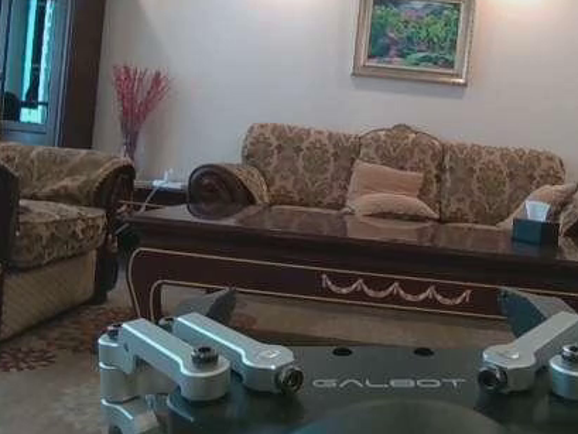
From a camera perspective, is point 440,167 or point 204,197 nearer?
point 204,197

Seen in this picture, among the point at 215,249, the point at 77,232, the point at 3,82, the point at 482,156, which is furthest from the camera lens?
the point at 3,82

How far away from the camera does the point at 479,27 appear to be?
11.797 feet

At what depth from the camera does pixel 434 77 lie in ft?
12.004

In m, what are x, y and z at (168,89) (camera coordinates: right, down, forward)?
(-0.844, -0.907, 3.948)

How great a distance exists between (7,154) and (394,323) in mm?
1899

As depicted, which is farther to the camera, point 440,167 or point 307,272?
point 440,167

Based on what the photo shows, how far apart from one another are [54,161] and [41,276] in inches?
25.83

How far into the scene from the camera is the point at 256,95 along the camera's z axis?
3.860m

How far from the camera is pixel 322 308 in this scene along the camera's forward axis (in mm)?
2708

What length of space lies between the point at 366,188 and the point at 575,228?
3.975ft

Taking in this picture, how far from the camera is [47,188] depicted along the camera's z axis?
96.27 inches

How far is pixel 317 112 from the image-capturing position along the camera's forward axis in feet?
12.490

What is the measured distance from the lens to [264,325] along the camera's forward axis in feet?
8.108

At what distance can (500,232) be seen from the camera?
88.46 inches

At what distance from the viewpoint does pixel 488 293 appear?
65.14 inches

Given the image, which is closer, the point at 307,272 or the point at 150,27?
the point at 307,272

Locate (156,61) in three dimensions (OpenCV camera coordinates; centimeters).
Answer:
(-93.7, -111.0, 394.9)

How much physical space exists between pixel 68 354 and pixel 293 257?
87.7 cm

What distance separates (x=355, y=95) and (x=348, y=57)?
271 millimetres

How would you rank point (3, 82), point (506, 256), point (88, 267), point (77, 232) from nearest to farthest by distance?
point (506, 256) < point (77, 232) < point (88, 267) < point (3, 82)

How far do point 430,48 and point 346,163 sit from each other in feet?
3.338

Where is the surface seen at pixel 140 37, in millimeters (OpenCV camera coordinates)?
(-1052, -1284, 3954)
